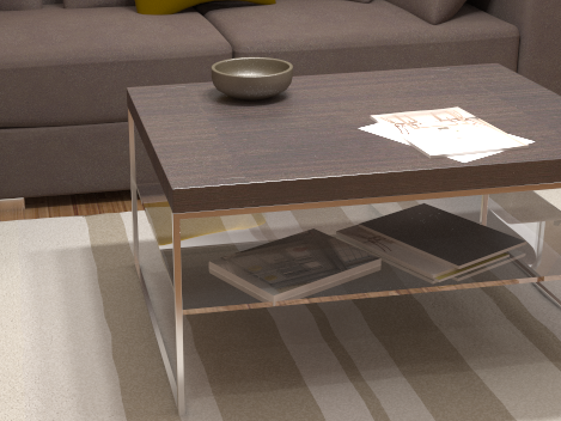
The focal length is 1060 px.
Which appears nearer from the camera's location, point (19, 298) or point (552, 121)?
point (552, 121)

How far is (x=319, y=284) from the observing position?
8.05ft

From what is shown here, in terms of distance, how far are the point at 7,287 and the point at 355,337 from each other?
1.01 metres

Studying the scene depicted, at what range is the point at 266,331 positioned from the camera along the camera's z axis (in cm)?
280

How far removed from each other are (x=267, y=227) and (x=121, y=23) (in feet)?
4.27

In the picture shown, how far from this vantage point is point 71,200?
371cm

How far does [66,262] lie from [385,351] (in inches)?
41.2

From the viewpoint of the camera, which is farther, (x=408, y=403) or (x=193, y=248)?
(x=193, y=248)

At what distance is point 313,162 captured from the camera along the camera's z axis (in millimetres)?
2375

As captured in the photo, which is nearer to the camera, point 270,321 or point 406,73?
point 270,321

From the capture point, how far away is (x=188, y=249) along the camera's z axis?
264cm

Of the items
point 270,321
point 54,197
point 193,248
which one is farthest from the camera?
point 54,197

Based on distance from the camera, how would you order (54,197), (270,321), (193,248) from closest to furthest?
(193,248)
(270,321)
(54,197)

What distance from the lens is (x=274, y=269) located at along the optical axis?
250 centimetres

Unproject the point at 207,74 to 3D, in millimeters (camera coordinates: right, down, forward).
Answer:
(-247, -459, 3577)

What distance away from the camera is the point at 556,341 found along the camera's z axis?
278 centimetres

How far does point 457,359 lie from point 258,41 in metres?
1.41

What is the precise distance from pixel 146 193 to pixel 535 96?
3.56ft

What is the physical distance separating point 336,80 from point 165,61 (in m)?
0.73

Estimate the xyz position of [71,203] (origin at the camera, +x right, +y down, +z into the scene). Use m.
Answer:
(-0.73, -0.02, 3.67)

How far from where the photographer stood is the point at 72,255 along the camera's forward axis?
325 cm

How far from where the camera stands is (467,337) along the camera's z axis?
9.15 ft

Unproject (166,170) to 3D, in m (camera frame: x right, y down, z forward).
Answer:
(-0.25, -0.09, 2.32)
